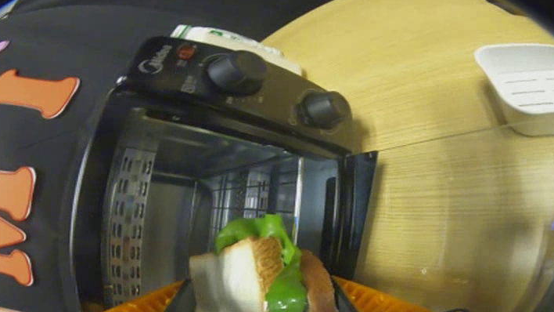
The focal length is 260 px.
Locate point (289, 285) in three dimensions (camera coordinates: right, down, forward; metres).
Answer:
(0.008, 0.078, 0.120)

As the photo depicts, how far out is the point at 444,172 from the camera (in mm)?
167

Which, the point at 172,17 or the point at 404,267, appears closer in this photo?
the point at 404,267

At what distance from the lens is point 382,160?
8.56 inches

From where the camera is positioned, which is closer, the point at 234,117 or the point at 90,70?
the point at 234,117

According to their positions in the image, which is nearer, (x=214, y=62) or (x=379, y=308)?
(x=379, y=308)

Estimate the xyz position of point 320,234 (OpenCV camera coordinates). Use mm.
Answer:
(36, 71, 195)

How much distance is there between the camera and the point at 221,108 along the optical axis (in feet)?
0.485

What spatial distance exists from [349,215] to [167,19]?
825 mm

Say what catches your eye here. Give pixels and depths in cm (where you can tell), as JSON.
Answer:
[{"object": "wire rack", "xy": [251, 194]}, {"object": "wooden table", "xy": [400, 53], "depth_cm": 23.5}, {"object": "black toaster oven", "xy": [188, 81], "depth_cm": 13.5}]

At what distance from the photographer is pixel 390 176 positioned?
20.5 cm

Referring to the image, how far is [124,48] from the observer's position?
564 mm

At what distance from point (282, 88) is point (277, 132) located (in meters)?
0.037

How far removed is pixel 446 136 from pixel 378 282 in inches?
5.76

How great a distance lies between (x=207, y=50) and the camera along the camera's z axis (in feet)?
0.486

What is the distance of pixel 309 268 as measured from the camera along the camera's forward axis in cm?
13.2

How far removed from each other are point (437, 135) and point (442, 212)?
7.1cm

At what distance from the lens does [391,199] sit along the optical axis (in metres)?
0.196
